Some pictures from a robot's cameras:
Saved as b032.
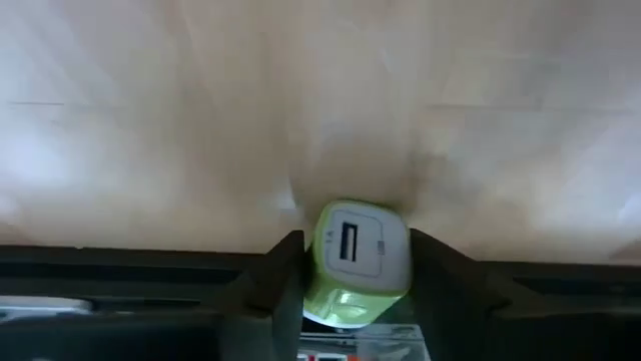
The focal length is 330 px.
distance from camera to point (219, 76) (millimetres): 73
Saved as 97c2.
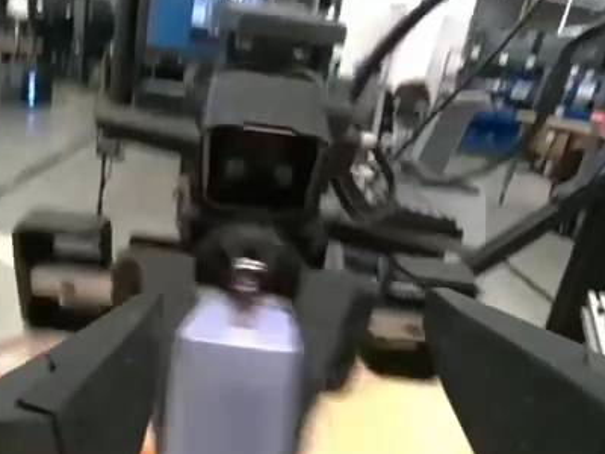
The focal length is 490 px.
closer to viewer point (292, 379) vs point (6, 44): point (292, 379)
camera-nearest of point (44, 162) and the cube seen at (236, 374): cube seen at (236, 374)
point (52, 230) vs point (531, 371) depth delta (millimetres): 99
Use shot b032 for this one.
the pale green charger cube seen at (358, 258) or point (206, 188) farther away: point (206, 188)
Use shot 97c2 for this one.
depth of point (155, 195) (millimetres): 3147
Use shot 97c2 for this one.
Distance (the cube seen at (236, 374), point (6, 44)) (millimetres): 5980
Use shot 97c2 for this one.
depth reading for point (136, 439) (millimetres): 85
